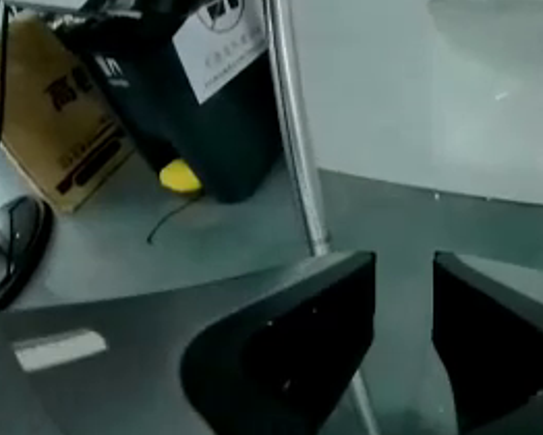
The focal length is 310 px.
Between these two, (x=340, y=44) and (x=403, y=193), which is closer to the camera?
(x=340, y=44)

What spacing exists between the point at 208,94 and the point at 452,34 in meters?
0.420

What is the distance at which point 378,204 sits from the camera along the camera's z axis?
2.006 ft

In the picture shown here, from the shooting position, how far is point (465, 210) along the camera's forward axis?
1.709ft

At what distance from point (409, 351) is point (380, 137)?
0.355 metres

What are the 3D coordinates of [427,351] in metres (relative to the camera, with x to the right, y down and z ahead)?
(0.204, 0.206, 0.429)

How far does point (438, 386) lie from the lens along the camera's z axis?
15.69 inches

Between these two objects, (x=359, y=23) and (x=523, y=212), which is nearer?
(x=359, y=23)

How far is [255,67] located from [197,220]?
35.9 cm

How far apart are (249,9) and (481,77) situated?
1.478 feet

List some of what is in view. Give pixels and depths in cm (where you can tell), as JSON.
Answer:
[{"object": "black bin", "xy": [181, 83], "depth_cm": 51.4}, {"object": "pole", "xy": [284, 81]}]

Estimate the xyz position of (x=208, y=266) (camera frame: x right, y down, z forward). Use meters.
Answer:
(-0.123, 0.095, 0.677)

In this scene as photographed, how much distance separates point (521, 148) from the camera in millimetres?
384

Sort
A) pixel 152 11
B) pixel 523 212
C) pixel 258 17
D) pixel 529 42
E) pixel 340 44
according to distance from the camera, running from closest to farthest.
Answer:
pixel 152 11 → pixel 529 42 → pixel 340 44 → pixel 523 212 → pixel 258 17

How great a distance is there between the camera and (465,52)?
1.022 feet

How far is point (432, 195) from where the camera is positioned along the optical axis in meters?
0.568

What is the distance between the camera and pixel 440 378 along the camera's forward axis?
0.402m

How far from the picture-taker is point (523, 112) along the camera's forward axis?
33.3 centimetres
